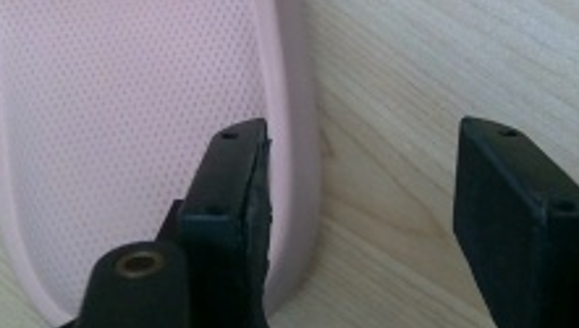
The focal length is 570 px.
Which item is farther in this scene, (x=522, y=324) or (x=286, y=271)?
(x=286, y=271)

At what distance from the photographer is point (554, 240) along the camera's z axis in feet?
0.23

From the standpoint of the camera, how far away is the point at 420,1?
0.562 ft

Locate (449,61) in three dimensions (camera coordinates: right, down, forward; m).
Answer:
(0.049, -0.031, 0.169)

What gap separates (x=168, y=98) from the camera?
14.7 centimetres

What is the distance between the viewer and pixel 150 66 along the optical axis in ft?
0.49

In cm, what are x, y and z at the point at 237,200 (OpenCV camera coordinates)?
(-0.7, 0.5, 7.8)

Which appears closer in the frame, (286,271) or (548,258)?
(548,258)

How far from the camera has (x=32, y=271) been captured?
149mm

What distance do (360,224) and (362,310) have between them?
0.97 inches

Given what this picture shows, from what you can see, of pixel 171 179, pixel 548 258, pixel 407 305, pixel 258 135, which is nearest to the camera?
pixel 548 258

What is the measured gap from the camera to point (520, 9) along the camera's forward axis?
6.64 inches

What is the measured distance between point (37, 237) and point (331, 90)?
90 millimetres

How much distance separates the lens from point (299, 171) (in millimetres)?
148

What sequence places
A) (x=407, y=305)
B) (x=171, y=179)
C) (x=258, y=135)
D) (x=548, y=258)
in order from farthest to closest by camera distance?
(x=407, y=305) → (x=171, y=179) → (x=258, y=135) → (x=548, y=258)

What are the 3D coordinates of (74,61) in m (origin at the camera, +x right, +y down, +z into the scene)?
(-0.056, -0.027, 0.150)

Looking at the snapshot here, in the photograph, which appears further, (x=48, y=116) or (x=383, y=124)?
(x=383, y=124)

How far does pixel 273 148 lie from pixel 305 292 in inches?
1.88

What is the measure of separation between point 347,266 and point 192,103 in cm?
6.5

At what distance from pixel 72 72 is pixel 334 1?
0.259 ft

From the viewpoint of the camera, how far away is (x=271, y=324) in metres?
0.17

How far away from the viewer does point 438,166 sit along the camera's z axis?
0.17 metres

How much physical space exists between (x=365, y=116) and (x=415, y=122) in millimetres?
15
